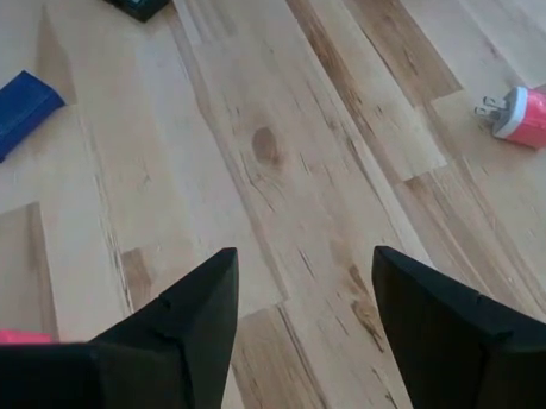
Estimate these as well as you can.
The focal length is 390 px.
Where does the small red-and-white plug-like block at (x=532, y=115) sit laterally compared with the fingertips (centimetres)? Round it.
Close to 15 centimetres to the right.
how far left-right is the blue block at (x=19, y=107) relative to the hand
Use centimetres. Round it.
It comes to 19 centimetres to the left.
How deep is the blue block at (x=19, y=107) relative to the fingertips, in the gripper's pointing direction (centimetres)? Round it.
18 centimetres or so.
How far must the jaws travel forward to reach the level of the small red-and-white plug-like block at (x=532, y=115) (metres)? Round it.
0.15 metres ahead.
